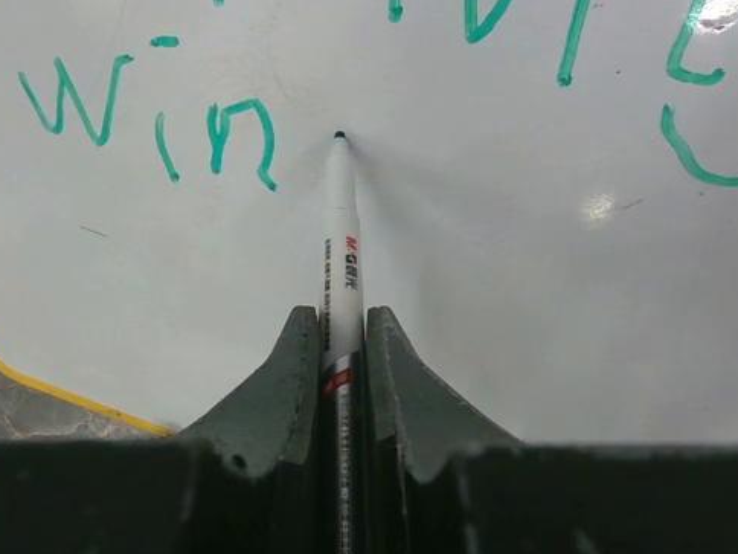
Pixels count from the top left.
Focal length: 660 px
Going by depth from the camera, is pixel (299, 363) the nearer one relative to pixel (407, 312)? yes
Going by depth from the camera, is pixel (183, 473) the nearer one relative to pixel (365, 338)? yes
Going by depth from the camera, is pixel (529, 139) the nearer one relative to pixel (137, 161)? yes
